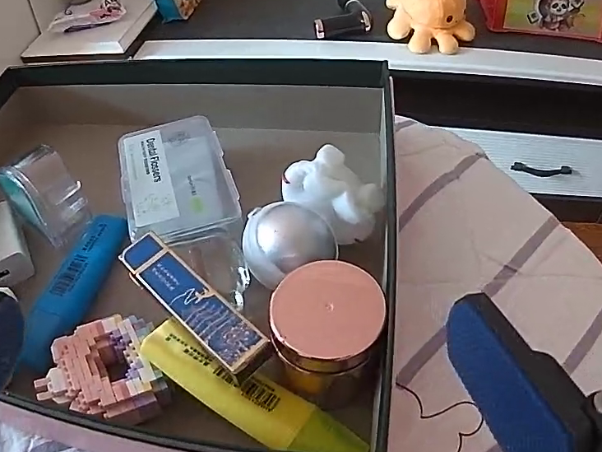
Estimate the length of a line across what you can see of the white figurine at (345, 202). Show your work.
Real span: about 4.8 cm
Edges: (297, 162), (373, 226)
Span in the image = sqrt((373 - 297)^2 + (226 - 162)^2) = 99 px
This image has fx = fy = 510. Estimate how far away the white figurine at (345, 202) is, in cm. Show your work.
Depth = focal length * real span / span in the image = 510 * 4.8 / 99 = 24.7 cm
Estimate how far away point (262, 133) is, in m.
0.345
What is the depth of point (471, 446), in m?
0.173
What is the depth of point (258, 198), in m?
0.304
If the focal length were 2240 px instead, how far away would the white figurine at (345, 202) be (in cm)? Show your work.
Depth = focal length * real span / span in the image = 2240 * 4.8 / 99 = 108.6 cm
